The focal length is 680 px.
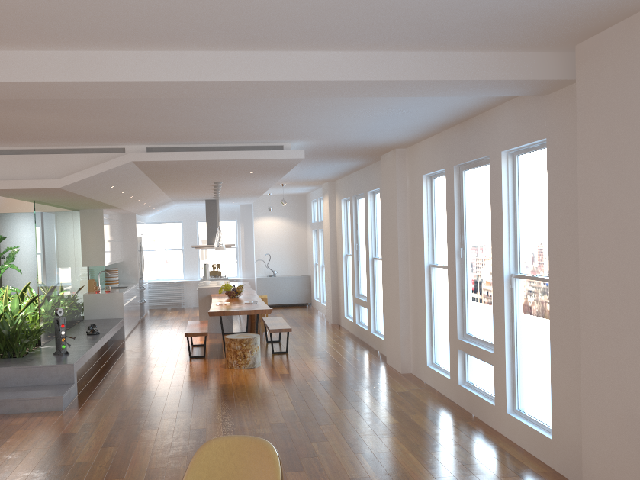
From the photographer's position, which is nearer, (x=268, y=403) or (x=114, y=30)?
(x=114, y=30)

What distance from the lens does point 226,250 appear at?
55.9 feet

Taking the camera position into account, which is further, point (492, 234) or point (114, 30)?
point (492, 234)

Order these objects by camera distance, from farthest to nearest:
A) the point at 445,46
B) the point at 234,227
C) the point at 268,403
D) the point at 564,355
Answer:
the point at 234,227 > the point at 268,403 > the point at 564,355 > the point at 445,46

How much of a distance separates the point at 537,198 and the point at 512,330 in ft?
3.61

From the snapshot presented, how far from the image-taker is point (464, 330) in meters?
6.61

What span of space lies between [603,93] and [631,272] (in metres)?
1.02

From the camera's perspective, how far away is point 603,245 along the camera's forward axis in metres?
3.93

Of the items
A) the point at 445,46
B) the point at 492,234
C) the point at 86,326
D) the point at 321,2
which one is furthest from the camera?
the point at 86,326

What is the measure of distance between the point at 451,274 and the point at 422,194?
1.21m

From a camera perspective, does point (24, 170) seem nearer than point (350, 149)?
Yes

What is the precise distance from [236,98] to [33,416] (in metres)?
3.91

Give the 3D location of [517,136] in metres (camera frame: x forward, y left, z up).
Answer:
(5.25, -1.51, 0.79)

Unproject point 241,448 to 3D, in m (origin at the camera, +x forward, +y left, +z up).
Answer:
(3.23, 0.38, -1.01)

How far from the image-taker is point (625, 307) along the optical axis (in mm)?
3729

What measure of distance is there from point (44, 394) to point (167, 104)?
3601mm

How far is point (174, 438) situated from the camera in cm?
572

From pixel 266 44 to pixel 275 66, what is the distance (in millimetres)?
178

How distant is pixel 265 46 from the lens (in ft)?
12.8

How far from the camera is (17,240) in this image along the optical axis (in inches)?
470

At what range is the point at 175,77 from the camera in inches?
155

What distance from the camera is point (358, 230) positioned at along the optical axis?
11.2 m

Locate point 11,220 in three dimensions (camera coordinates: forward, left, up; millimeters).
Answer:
(11929, 5518, 343)
